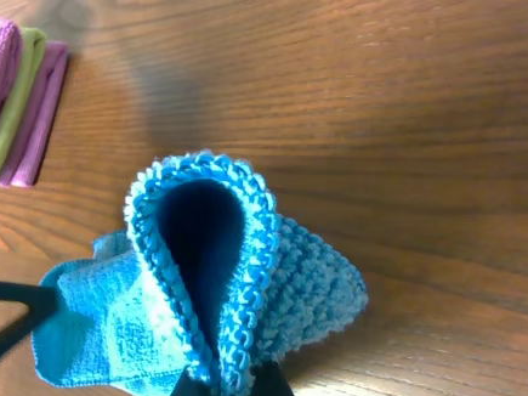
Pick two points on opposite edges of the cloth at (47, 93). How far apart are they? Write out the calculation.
True size ≈ 14.1 cm
Edges: (14, 183), (65, 45)
Size in the image = √((65 - 14)² + (183 - 45)²) = 147 px
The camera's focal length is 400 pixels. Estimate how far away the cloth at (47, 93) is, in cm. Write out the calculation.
Distance from the camera = focal length · true size / size in the image = 400 · 14.1 / 147 = 38.4 cm
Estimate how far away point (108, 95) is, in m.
0.33
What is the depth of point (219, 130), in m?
0.26
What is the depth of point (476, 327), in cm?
15.9
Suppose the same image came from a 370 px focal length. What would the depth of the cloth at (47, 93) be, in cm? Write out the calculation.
Distance from the camera = focal length · true size / size in the image = 370 · 14.1 / 147 = 35.5 cm
